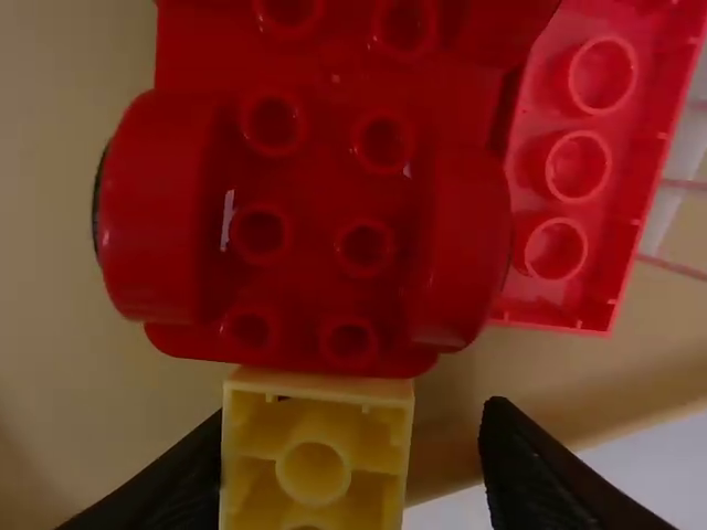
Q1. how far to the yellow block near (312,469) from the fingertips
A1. Approximately 26 mm.

